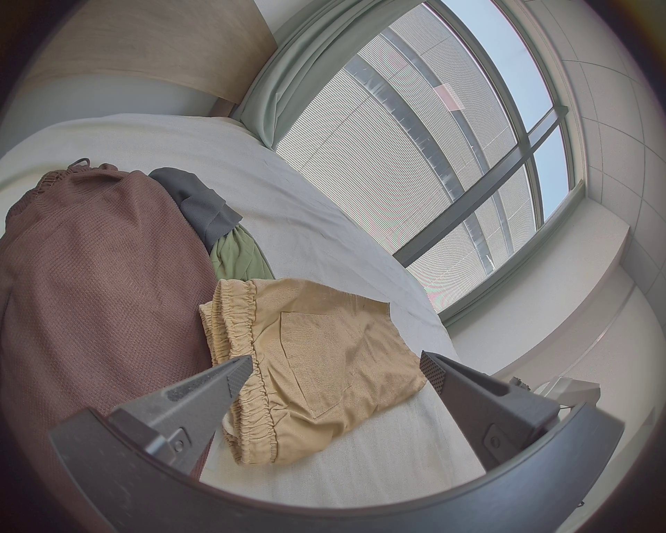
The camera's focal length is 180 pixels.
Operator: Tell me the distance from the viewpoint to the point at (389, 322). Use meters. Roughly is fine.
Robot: 0.49 meters.
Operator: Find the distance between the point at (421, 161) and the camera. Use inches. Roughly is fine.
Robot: 42 inches.
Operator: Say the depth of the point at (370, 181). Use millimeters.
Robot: 1141 millimeters.
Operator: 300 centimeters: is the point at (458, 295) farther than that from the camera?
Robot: No.
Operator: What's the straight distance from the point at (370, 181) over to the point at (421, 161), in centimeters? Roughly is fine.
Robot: 40 centimeters.
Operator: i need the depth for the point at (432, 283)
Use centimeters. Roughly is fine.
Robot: 160 centimeters.
